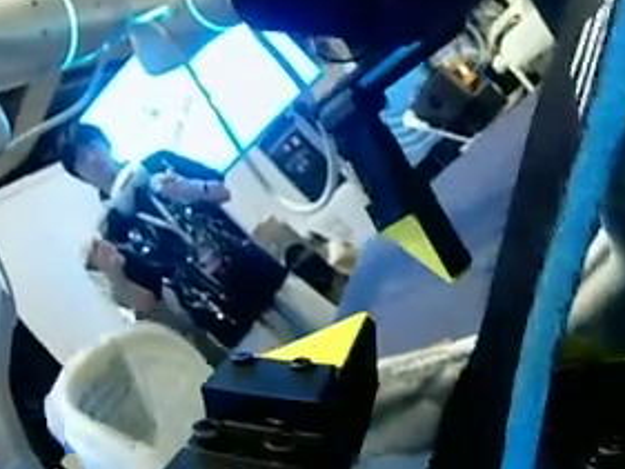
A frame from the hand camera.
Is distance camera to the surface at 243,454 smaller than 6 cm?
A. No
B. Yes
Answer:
A
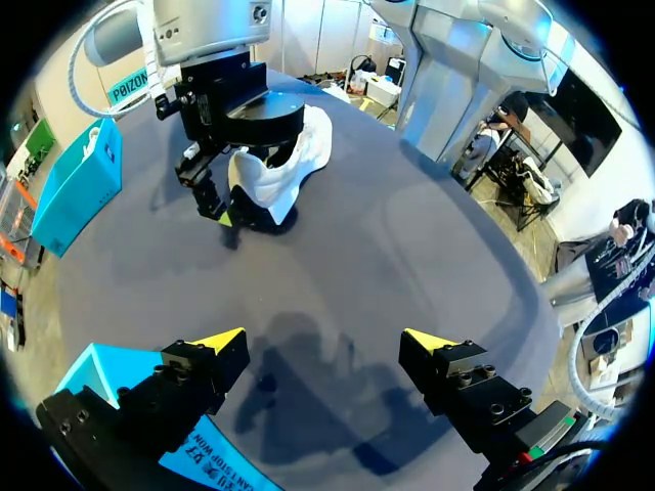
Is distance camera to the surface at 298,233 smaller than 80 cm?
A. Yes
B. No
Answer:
A
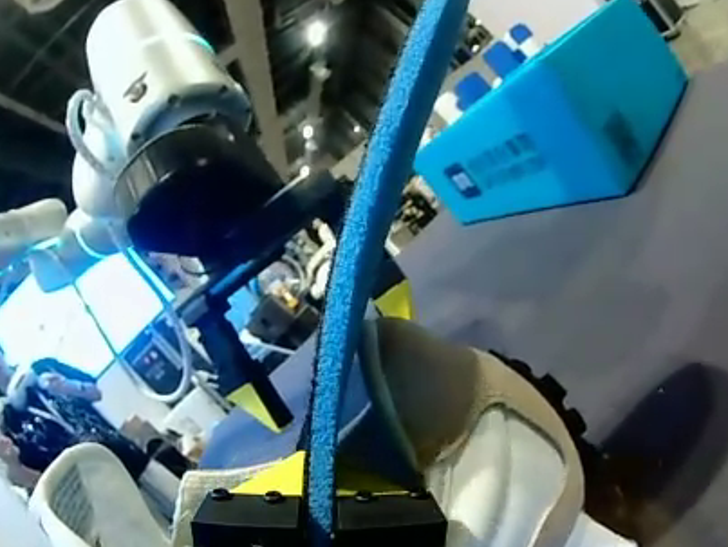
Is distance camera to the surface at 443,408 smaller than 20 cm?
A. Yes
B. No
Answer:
A
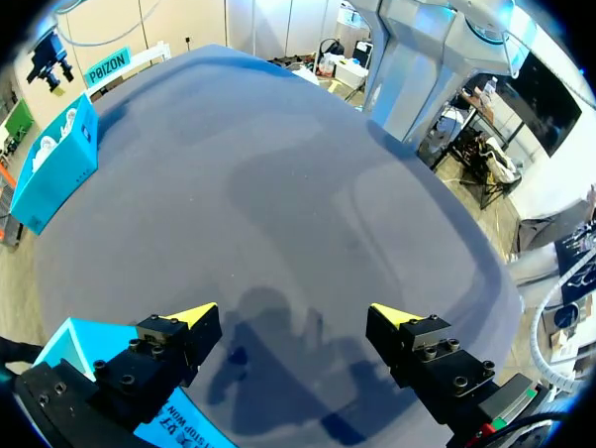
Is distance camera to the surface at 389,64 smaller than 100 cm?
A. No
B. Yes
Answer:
B
